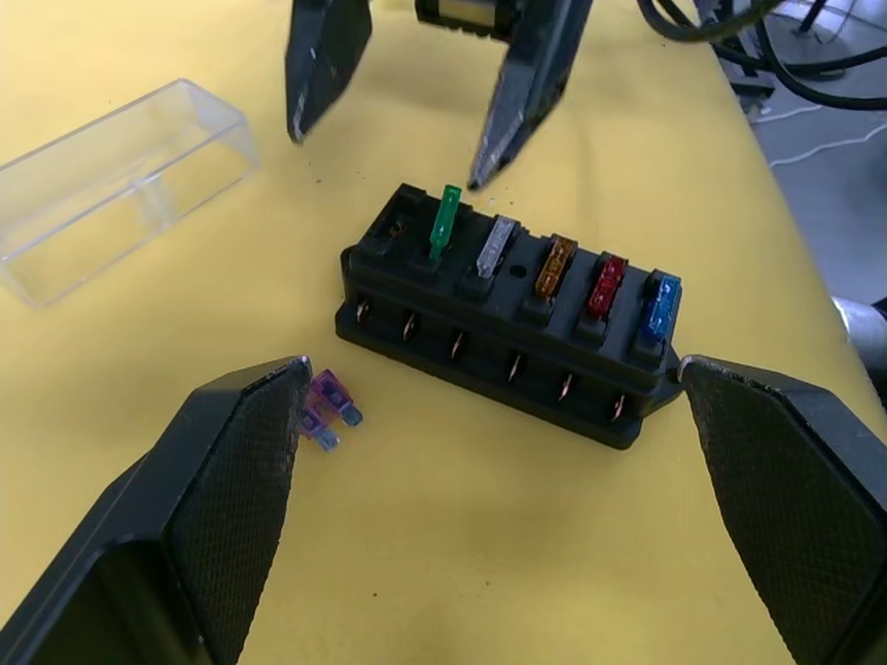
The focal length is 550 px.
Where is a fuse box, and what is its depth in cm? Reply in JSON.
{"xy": [546, 326], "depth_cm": 14.8}
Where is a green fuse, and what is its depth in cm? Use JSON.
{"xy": [448, 208], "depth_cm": 15.4}
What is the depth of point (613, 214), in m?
0.212
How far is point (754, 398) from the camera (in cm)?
8.0
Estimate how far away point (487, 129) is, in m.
0.161
